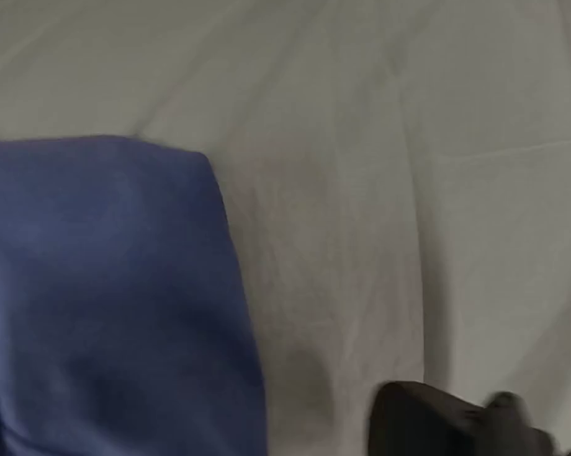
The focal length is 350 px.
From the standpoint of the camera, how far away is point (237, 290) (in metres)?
0.130

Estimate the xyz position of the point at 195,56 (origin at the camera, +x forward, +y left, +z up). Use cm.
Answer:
(16.2, 4.2, 8.9)

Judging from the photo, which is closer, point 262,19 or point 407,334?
point 407,334

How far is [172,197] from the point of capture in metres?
0.130

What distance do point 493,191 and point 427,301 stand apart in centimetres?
6.8

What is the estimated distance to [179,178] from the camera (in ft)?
0.436

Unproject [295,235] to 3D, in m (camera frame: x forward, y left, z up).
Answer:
(0.133, -0.004, -0.003)

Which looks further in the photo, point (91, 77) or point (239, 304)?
point (91, 77)

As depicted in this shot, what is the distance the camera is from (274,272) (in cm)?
12.6

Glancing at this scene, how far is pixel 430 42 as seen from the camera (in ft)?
0.634

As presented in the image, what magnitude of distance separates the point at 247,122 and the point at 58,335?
0.135 meters

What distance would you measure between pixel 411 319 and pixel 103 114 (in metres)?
0.158

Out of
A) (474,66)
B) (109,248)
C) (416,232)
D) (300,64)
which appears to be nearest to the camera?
(109,248)

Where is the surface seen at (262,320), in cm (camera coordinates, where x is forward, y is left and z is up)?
(12.0, 0.7, -3.2)

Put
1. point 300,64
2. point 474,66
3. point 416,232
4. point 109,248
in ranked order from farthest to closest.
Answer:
1. point 474,66
2. point 300,64
3. point 416,232
4. point 109,248

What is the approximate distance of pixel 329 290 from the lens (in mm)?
127

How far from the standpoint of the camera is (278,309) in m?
0.122

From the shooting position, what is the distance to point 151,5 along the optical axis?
0.179m

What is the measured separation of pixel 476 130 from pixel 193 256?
15.6 cm

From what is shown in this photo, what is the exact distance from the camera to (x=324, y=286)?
0.419 feet

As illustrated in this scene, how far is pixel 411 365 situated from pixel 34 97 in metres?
0.212

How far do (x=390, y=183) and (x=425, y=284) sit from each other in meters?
0.044
